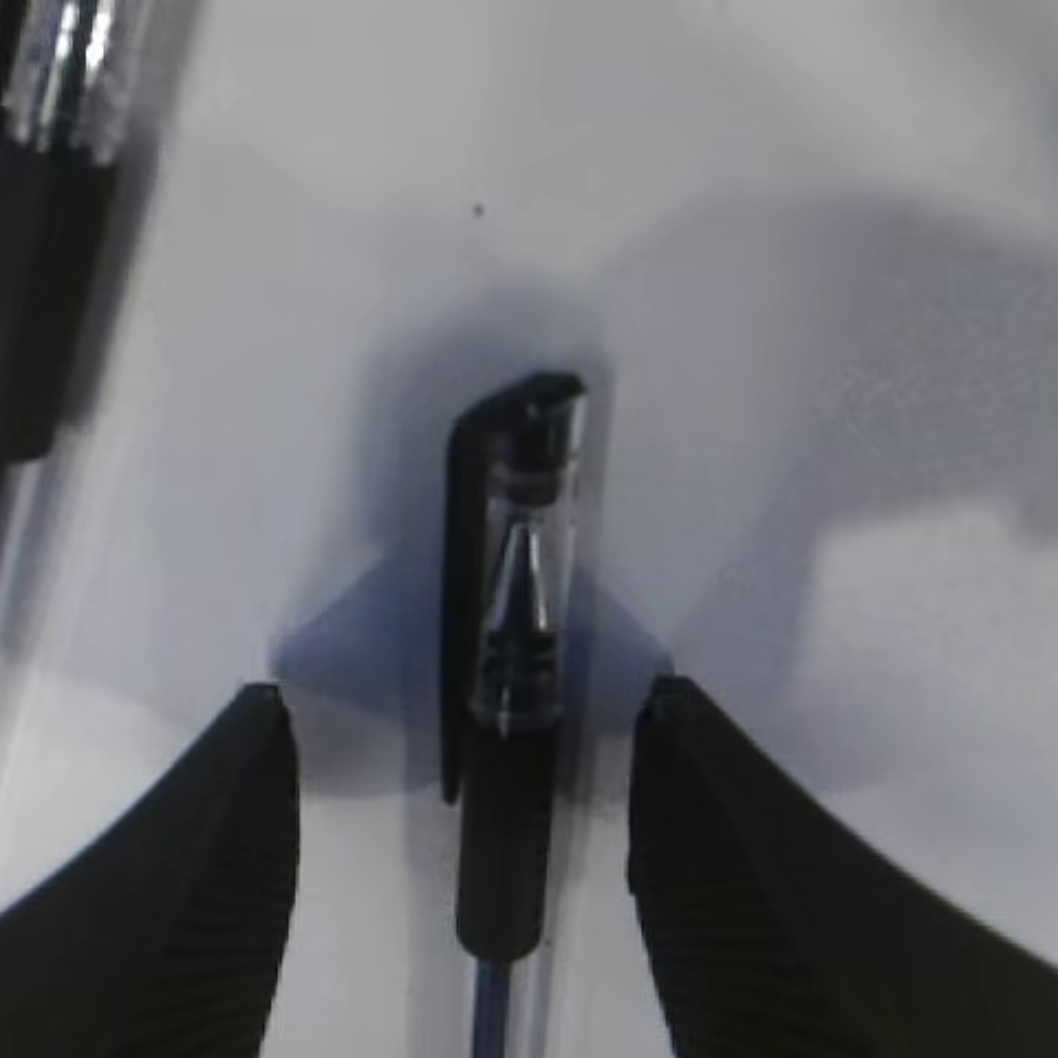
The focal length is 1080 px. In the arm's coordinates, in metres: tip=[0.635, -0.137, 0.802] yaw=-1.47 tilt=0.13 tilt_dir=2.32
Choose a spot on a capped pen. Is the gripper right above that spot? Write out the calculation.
Capped pen: at (514, 662)
Where the gripper would land: (457, 714)
Gap right in the image ≈ 0.006 m
Gap up in the image ≈ 0.011 m
Image right, in the arm's axes = (cos(yaw), sin(yaw)) = (cos(-1.47), sin(-1.47)) = (0.101, -0.995)
Image up, in the arm's axes = (-sin(yaw), cos(yaw)) = (0.995, 0.101)
Move = gap right × image right + gap up × image up = 0.006 × (0.101, -0.995) + 0.011 × (0.995, 0.101) = (0.012, -0.005) m
New position = tip + move = (0.635, -0.137) + (0.012, -0.005) = (0.647, -0.142) m
Length of the move = √(0.012² + (-0.005)²) = 0.013 m
Lined up (within 0.02 m)? 0.013 < 0.02, so yes
